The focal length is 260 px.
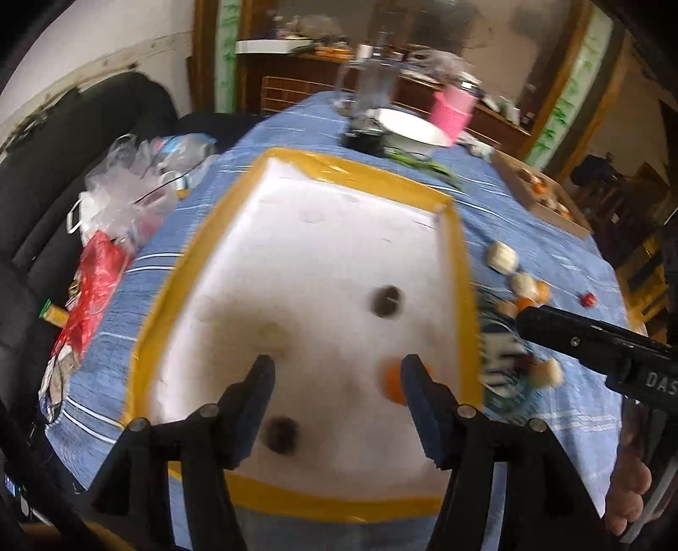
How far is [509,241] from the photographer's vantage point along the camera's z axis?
0.31m

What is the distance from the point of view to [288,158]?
274 mm

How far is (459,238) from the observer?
0.24 m

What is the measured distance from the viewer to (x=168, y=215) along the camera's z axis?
0.23 meters

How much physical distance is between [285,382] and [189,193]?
242 mm

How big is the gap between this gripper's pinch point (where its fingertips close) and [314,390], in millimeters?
60

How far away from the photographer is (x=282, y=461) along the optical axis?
144 millimetres

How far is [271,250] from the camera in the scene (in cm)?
23.5

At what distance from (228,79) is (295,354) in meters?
1.36

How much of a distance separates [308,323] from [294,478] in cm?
11.8

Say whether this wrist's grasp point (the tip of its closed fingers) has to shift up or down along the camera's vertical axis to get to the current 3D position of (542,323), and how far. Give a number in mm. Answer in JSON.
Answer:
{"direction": "up", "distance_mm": 18}

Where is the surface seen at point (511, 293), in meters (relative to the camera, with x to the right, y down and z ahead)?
(0.215, 0.003, 0.268)

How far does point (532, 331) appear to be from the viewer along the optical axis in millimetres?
111

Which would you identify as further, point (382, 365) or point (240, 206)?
point (240, 206)

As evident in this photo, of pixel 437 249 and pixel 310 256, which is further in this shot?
pixel 437 249

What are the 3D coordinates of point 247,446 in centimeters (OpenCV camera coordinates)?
(-3.0, 5.2, 7.2)

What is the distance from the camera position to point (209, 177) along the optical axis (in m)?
0.27

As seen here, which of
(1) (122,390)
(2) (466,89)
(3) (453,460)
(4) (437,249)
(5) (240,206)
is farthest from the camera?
(2) (466,89)

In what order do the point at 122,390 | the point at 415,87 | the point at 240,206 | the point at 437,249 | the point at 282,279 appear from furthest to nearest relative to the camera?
the point at 415,87, the point at 437,249, the point at 240,206, the point at 282,279, the point at 122,390

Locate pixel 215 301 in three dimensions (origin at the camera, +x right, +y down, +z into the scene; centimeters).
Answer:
(-9.9, 0.8, 19.6)

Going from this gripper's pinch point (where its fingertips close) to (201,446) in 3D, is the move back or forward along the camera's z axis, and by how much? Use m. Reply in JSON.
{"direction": "back", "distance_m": 0.074}

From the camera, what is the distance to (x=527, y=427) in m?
0.06

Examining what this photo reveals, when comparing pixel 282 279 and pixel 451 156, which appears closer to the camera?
pixel 282 279

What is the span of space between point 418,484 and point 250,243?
25.1cm

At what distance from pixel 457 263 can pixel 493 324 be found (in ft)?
0.25

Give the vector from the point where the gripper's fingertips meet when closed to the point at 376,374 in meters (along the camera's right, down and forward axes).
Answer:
(0.030, 0.028, 0.060)

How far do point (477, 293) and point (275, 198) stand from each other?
0.25 meters
